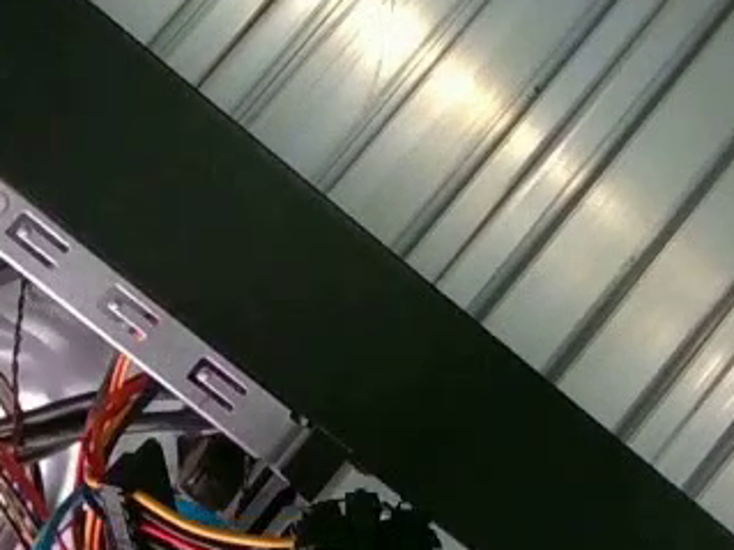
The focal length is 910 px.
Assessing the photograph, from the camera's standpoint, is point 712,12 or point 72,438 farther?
point 712,12

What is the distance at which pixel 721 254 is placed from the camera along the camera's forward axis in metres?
0.384

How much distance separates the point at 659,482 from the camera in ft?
0.632

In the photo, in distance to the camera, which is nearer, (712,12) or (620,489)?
(620,489)

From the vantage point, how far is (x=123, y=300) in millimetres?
172

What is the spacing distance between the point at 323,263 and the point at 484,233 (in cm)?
19.7

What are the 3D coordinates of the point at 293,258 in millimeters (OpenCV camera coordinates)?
(-14, -3, 174)

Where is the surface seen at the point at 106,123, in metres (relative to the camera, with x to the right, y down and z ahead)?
(-0.048, -0.028, 0.165)

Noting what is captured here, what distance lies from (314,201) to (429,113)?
190mm

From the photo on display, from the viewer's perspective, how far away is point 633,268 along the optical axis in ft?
1.237

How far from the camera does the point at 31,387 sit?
0.329 metres

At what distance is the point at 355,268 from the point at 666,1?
0.828 ft

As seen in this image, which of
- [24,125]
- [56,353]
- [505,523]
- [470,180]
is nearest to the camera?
[24,125]

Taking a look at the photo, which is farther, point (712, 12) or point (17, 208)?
point (712, 12)

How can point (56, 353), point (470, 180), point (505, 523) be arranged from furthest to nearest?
point (470, 180), point (56, 353), point (505, 523)

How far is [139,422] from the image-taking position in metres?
0.268

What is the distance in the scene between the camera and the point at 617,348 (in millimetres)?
379

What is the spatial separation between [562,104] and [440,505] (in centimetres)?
22.1

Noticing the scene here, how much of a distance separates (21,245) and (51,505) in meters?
0.149

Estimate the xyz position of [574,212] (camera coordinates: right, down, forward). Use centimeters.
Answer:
(8.3, -2.5, 37.0)

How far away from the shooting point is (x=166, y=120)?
167 mm

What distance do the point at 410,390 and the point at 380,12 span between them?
0.206 meters

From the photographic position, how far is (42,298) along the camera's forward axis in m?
0.325
